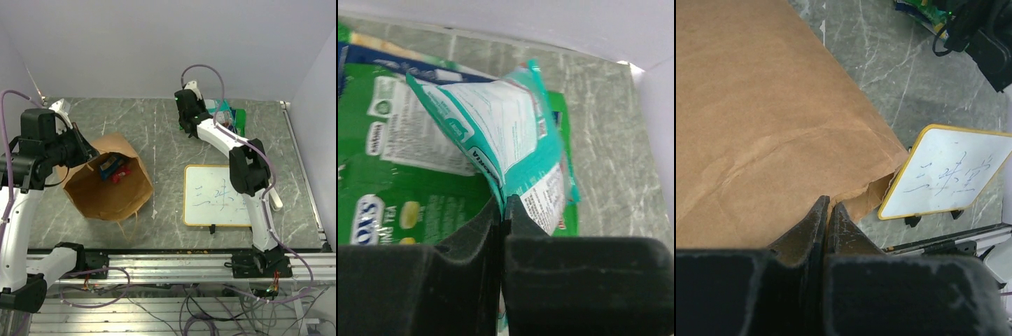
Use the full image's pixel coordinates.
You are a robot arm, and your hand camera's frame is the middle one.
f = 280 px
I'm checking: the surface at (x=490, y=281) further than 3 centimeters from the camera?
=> Yes.
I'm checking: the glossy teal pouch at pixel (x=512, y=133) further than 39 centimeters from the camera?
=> No.
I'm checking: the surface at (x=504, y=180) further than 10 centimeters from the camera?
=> Yes.
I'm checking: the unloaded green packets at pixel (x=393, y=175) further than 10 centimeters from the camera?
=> Yes.
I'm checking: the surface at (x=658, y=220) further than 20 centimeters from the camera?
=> Yes.
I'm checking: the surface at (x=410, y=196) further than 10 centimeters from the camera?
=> Yes.
